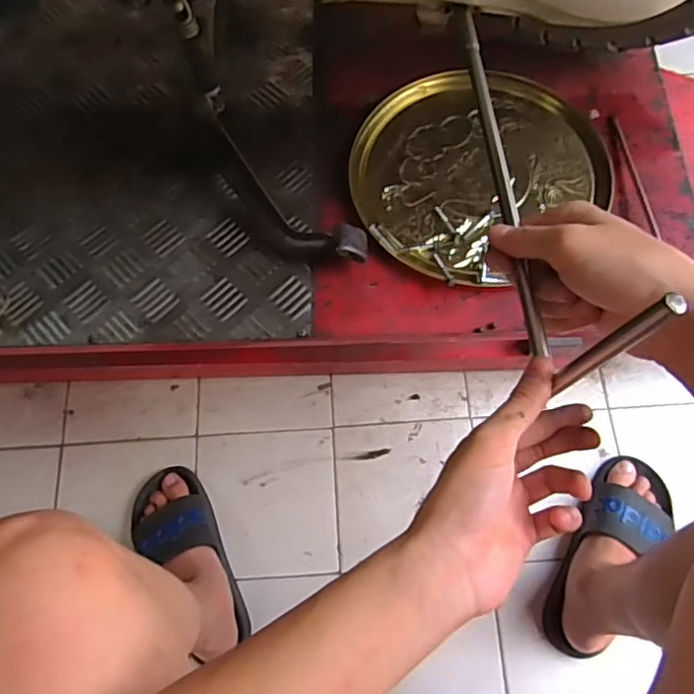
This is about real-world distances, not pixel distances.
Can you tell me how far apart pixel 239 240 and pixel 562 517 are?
409 mm

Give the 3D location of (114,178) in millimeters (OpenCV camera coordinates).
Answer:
(-251, -182, 643)

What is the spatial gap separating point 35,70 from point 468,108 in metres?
0.499

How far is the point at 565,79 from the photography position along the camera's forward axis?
671 mm

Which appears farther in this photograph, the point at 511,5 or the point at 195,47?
the point at 195,47

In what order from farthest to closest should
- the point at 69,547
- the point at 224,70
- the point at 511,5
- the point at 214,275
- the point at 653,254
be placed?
the point at 224,70 > the point at 214,275 > the point at 511,5 > the point at 69,547 > the point at 653,254

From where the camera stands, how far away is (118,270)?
0.596 m

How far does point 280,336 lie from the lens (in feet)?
1.850

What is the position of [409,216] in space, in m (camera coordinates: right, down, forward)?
(0.064, -0.133, 0.604)

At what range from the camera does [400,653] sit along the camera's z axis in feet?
0.925

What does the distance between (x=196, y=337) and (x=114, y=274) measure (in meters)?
0.112

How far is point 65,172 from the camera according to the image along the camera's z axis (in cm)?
64.4

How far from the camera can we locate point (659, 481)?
0.788 metres

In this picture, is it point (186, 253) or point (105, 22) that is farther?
point (105, 22)

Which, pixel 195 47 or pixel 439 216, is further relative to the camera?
pixel 439 216

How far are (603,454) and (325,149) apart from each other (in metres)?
0.564

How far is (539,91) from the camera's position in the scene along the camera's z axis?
639mm

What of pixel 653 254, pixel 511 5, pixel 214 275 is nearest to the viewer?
pixel 653 254

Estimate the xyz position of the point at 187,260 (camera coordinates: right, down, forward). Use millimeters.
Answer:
(-160, -87, 597)

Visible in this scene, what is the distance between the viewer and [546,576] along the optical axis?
78.0cm

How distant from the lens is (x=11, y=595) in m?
0.299

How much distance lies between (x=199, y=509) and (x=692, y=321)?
0.647 m

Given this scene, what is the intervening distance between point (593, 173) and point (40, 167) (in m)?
0.590
